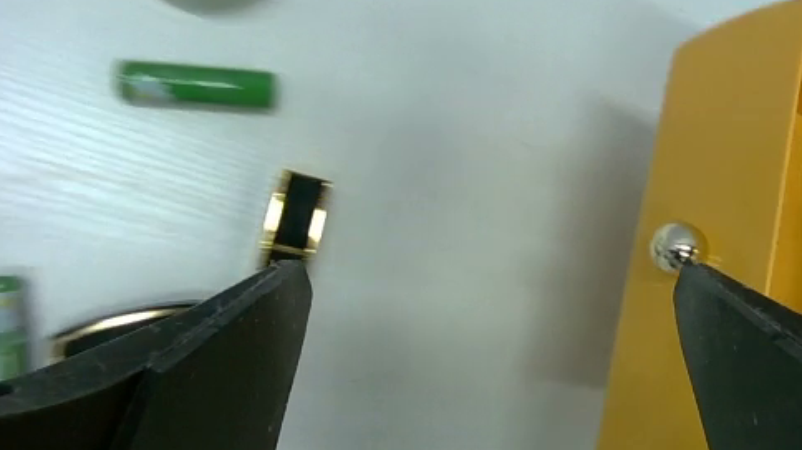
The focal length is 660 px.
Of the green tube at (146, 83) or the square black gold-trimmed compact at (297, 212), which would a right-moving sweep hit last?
the square black gold-trimmed compact
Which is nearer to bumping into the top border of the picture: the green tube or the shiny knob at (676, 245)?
the green tube
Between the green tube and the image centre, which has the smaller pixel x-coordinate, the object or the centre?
the object
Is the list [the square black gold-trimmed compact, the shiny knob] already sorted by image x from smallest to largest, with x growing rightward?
yes
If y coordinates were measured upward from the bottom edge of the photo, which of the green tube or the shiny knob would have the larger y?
the green tube
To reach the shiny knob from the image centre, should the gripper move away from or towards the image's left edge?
away from
